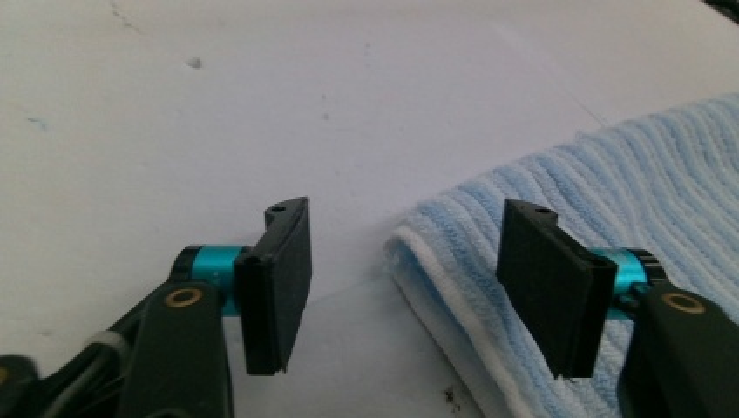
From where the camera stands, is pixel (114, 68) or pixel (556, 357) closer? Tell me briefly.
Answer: Weighing pixel (114, 68) against pixel (556, 357) for camera distance, the nearer is pixel (556, 357).
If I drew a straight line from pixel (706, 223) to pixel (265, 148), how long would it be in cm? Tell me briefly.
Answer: The Euclidean distance from pixel (706, 223) to pixel (265, 148) measures 19.0 cm.
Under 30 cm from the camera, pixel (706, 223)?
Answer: yes
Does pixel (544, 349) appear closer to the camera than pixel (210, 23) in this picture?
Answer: yes
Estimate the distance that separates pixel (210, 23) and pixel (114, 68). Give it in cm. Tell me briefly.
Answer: The actual distance between pixel (210, 23) and pixel (114, 68) is close to 5.1 cm.
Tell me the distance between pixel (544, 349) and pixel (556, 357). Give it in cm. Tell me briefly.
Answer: The segment joining pixel (544, 349) and pixel (556, 357) has a length of 0.4 cm.
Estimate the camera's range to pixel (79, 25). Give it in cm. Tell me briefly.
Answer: The camera sees pixel (79, 25) at a depth of 15.4 cm.
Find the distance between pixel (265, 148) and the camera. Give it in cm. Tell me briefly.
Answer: Pixel (265, 148) appears at a camera distance of 14.0 cm.
